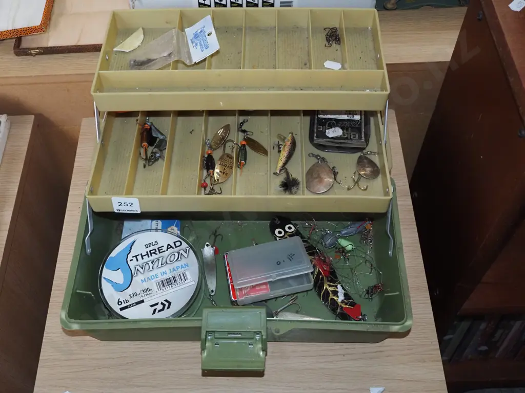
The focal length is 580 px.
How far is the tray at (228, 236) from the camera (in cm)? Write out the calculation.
Edges: (63, 295), (404, 262)
True size ≈ 35.0 cm
Size in the image = √((404 − 63)² + (295 − 262)²) = 343 px
Depth = focal length × true size ÷ size in the image = 580 × 35.0 ÷ 343 = 59.2 cm
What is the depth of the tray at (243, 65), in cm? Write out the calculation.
Edges: (97, 63), (385, 62)
True size ≈ 30.9 cm
Size in the image = √((385 − 97)² + (63 − 62)²) = 288 px
Depth = focal length × true size ÷ size in the image = 580 × 30.9 ÷ 288 = 62.2 cm
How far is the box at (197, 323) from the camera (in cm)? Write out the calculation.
Edges: (60, 308), (407, 278)
True size ≈ 35.7 cm
Size in the image = √((407 − 60)² + (308 − 278)²) = 348 px
Depth = focal length × true size ÷ size in the image = 580 × 35.7 ÷ 348 = 59.5 cm
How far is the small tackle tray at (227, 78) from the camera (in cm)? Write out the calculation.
Edges: (98, 58), (383, 58)
True size ≈ 30.5 cm
Size in the image = 383 − 98 = 285 px
Depth = focal length × true size ÷ size in the image = 580 × 30.5 ÷ 285 = 62.1 cm
